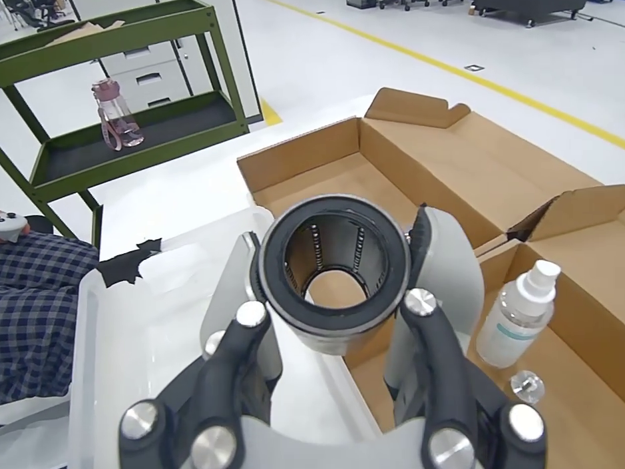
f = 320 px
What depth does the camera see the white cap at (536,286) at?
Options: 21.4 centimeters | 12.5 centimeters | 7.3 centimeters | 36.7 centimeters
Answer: 21.4 centimeters
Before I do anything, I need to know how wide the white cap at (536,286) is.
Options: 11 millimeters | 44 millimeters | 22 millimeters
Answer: 22 millimeters
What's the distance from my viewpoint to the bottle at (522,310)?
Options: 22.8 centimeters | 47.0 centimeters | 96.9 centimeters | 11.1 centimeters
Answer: 22.8 centimeters
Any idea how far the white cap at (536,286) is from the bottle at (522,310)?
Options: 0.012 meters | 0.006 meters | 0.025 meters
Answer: 0.025 meters
